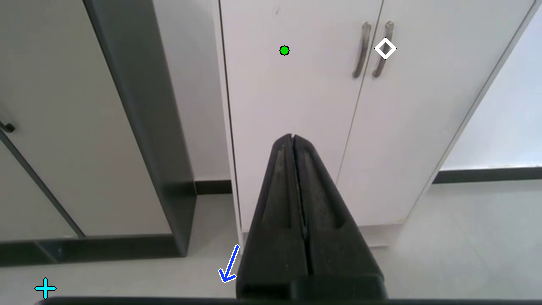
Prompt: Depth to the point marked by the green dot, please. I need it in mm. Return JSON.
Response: {"estimate_mm": 441}

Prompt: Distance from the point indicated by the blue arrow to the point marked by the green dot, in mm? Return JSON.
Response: {"estimate_mm": 695}

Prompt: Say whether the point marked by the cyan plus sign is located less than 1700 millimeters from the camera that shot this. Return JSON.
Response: {"estimate": true}

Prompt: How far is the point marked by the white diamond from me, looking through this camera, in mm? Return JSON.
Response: {"estimate_mm": 445}

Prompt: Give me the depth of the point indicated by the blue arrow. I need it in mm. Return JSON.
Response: {"estimate_mm": 847}

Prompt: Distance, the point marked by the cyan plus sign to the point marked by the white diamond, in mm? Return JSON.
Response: {"estimate_mm": 1082}

